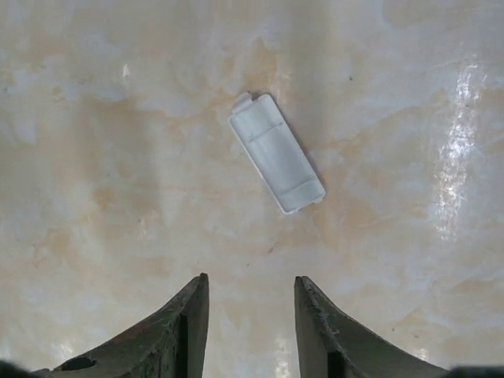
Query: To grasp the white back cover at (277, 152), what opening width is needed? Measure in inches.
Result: approximately 0.9 inches
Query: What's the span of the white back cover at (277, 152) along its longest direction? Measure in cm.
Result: approximately 6.0 centimetres
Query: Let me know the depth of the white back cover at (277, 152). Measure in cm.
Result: approximately 19.5 centimetres
